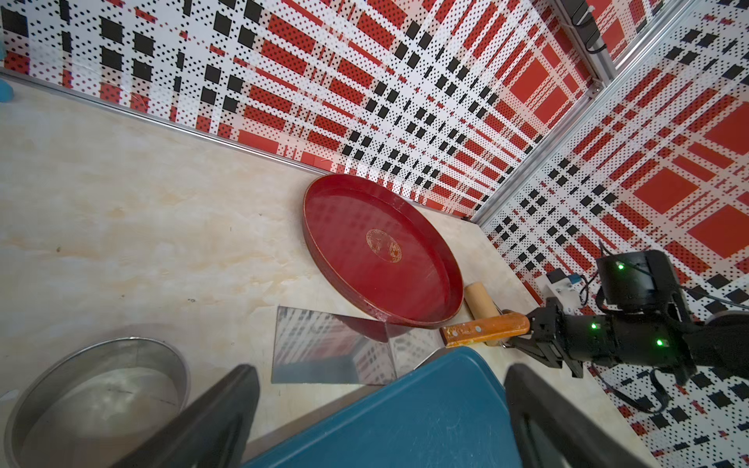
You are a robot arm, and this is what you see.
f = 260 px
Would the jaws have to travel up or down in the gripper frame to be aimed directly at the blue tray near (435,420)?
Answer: You'd move down.
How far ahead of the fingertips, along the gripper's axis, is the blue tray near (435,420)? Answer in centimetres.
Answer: 10.1 cm from the fingertips.
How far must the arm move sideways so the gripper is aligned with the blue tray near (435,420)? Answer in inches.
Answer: Around 2.4 in right.
